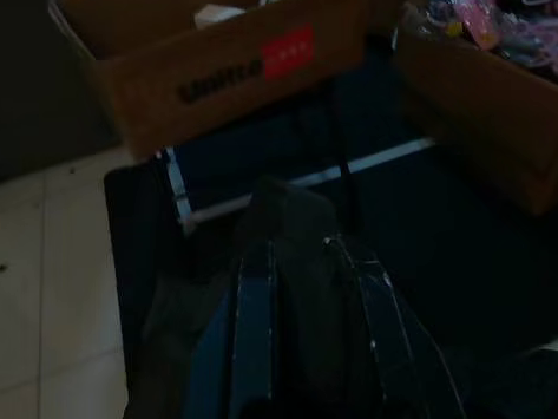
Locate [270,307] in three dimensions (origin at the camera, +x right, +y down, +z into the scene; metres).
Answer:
(-0.001, 0.015, 0.077)

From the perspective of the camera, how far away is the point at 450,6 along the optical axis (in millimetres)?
951

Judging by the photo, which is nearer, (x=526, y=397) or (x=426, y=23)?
(x=526, y=397)

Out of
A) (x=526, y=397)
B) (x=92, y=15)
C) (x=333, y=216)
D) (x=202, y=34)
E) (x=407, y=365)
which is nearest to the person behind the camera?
(x=407, y=365)

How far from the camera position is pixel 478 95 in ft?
3.201

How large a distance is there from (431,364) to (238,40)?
2.153 ft

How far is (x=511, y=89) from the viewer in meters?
0.902

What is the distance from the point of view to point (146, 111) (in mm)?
668

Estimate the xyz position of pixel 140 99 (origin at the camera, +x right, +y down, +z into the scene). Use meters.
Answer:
(-0.189, -0.151, 0.652)

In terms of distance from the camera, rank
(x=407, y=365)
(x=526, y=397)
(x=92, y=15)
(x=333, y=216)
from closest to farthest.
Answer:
(x=407, y=365) < (x=526, y=397) < (x=333, y=216) < (x=92, y=15)

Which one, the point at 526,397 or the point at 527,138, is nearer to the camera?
the point at 526,397

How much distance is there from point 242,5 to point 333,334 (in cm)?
95.2

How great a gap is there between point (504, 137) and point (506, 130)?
19 mm

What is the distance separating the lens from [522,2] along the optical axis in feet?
3.297

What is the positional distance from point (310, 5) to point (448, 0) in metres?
0.413

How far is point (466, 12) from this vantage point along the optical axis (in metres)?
0.930

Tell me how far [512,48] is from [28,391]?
44.41 inches

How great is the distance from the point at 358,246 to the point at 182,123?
0.650m

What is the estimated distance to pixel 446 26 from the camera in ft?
3.141

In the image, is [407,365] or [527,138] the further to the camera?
[527,138]

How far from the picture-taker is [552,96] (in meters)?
0.841

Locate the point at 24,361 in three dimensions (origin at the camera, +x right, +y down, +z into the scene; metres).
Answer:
(-0.508, 0.303, 0.960)

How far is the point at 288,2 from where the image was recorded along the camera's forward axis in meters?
0.669
